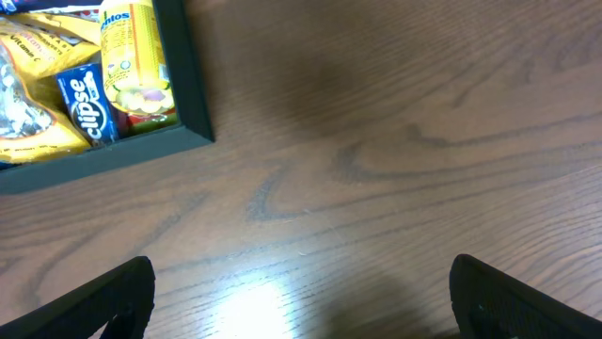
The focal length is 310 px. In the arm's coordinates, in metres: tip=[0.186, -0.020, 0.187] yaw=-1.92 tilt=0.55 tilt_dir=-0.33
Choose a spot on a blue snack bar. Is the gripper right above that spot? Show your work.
Blue snack bar: at (92, 116)
Spot straight below the gripper: (302, 228)
Error right in the image ≈ -0.177 m
Error up in the image ≈ 0.096 m
Image right, in the arm's axes = (cos(yaw), sin(yaw)) = (cos(-1.92), sin(-1.92)) = (-0.342, -0.940)
Image up, in the arm's axes = (-sin(yaw), cos(yaw)) = (0.940, -0.342)
Move = error right · image right + error up · image up = -0.177 · (-0.342, -0.940) + 0.096 · (0.940, -0.342) = (0.151, 0.134) m
Target = tip + move = (0.186, -0.020) + (0.151, 0.134) = (0.337, 0.114) m
Distance to move = √(0.151² + 0.134²) = 0.202 m
Lined up (within 0.02 m)? 0.202 ≥ 0.02, so no
